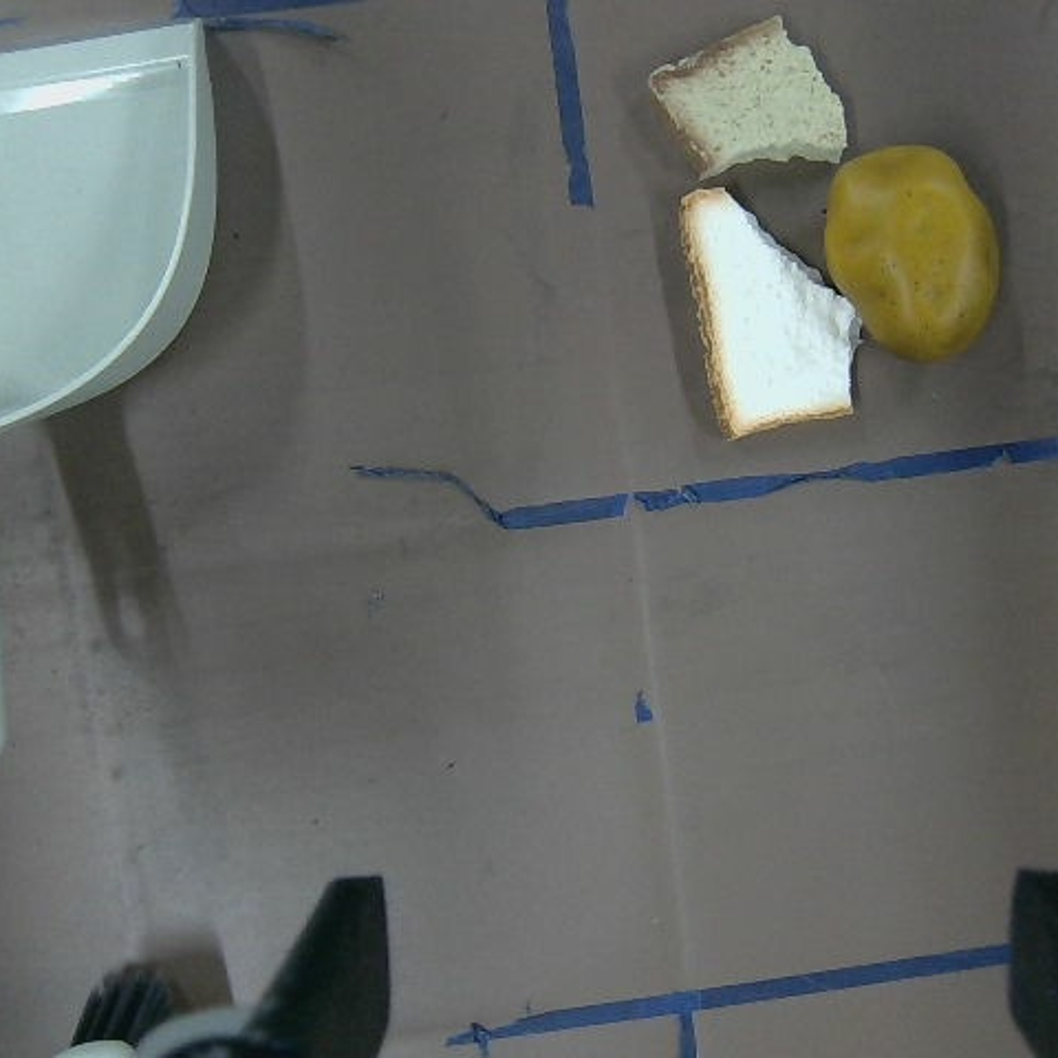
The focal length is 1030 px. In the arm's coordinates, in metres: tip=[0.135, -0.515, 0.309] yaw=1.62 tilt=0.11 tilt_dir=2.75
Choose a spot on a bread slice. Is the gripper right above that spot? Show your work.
Bread slice: at (779, 331)
Spot straight below the gripper: (616, 647)
Offset right in the picture ≈ 0.073 m
Offset up in the picture ≈ 0.141 m
Picture right, in the arm's axes = (cos(yaw), sin(yaw)) = (cos(1.62), sin(1.62)) = (-0.049, 0.999)
Picture up, in the arm's axes = (-sin(yaw), cos(yaw)) = (-0.999, -0.049)
Move = offset right · picture right + offset up · picture up = 0.073 · (-0.049, 0.999) + 0.141 · (-0.999, -0.049) = (-0.144, 0.066) m
Target = tip + move = (0.135, -0.515) + (-0.144, 0.066) = (-0.009, -0.449) m
Length of the move = √((-0.144)² + 0.066²) = 0.158 m
Lined up (within 0.02 m)? 0.158 ≥ 0.02, so no
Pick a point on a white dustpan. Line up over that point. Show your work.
White dustpan: at (58, 159)
Spot straight below the gripper: (616, 647)
Offset right in the picture ≈ -0.238 m
Offset up in the picture ≈ 0.220 m
Picture right, in the arm's axes = (cos(yaw), sin(yaw)) = (cos(1.62), sin(1.62)) = (-0.049, 0.999)
Picture up, in the arm's axes = (-sin(yaw), cos(yaw)) = (-0.999, -0.049)
Move = offset right · picture right + offset up · picture up = -0.238 · (-0.049, 0.999) + 0.220 · (-0.999, -0.049) = (-0.208, -0.249) m
Target = tip + move = (0.135, -0.515) + (-0.208, -0.249) = (-0.073, -0.764) m
Length of the move = √((-0.208)² + (-0.249)²) = 0.324 m
Lined up already (within 0.02 m)? 0.324 ≥ 0.02, so no
